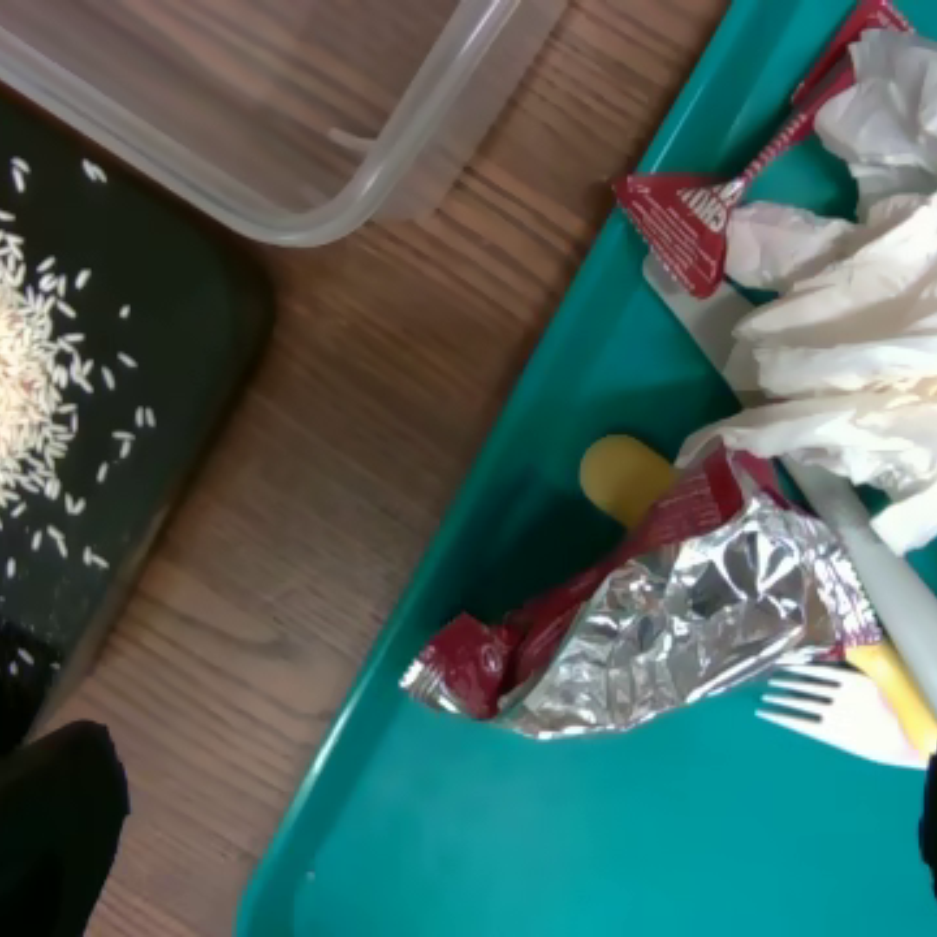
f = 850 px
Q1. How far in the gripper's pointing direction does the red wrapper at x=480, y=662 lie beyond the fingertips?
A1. About 10.9 centimetres

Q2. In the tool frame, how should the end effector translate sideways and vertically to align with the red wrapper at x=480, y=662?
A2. Left by 1.2 centimetres, then down by 7.3 centimetres

